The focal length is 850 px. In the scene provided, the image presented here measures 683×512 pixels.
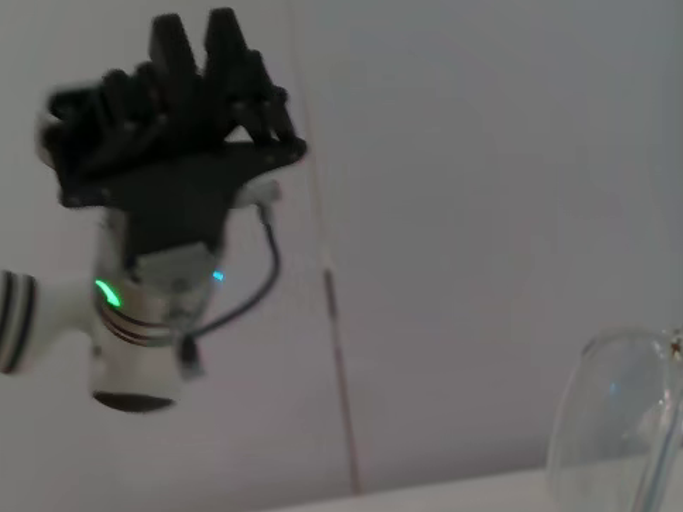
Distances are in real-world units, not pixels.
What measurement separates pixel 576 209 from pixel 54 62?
1.517ft

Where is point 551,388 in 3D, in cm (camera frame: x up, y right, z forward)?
(-12.4, 19.6, 80.0)

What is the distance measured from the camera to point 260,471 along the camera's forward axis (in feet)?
2.587

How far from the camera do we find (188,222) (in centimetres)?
44.1

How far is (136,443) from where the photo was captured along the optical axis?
770 millimetres

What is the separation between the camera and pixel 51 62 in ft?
2.300

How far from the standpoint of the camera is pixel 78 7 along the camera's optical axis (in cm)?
69.5

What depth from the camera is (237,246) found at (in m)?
0.746

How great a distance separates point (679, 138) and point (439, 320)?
0.878 feet

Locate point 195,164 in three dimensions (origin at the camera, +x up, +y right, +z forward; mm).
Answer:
(46, -73, 430)

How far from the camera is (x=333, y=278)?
0.755 metres

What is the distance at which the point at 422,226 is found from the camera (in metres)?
0.753

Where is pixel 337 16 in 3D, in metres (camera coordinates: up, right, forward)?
(0.201, -0.003, 0.711)

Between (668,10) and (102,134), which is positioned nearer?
(102,134)

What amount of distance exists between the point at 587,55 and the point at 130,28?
387mm

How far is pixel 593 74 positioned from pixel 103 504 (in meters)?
0.575

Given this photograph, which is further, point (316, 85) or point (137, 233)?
point (316, 85)

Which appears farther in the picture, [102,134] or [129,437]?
[129,437]

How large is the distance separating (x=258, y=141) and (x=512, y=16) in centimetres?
37.5

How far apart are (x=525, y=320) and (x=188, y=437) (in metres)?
0.322

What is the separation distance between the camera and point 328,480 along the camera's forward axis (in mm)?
798
